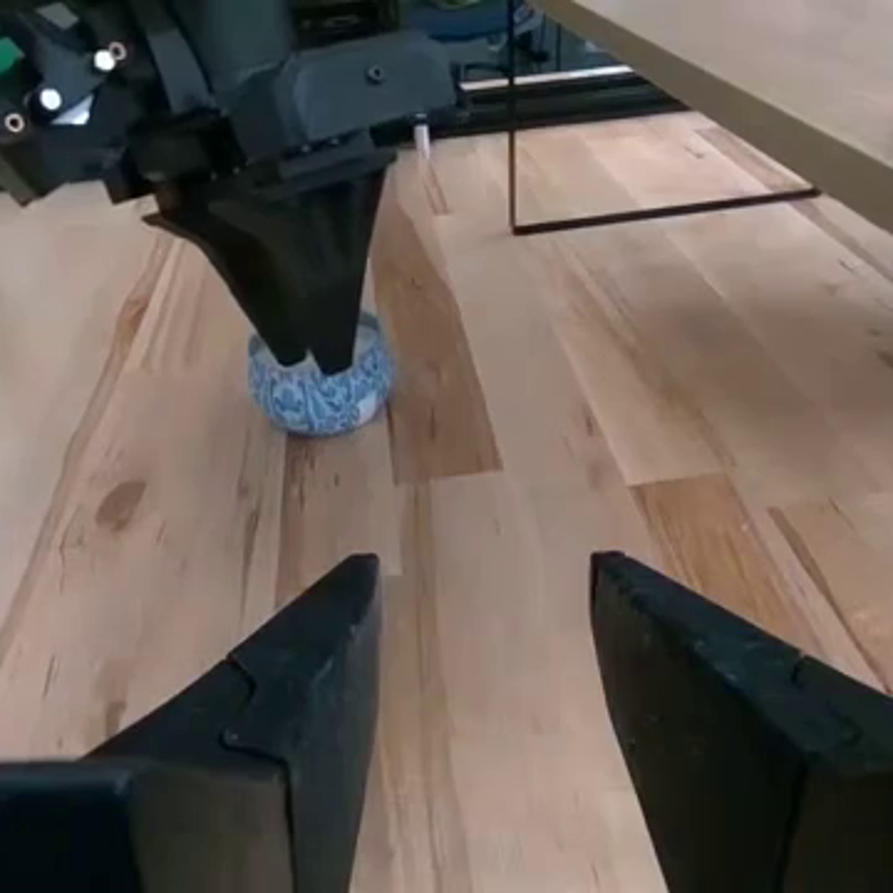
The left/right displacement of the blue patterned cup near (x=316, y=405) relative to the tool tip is 5.5 cm left.
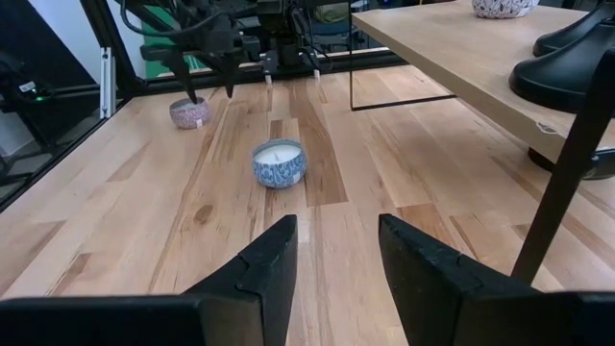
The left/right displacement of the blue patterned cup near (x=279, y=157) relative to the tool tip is 5.1 cm left.
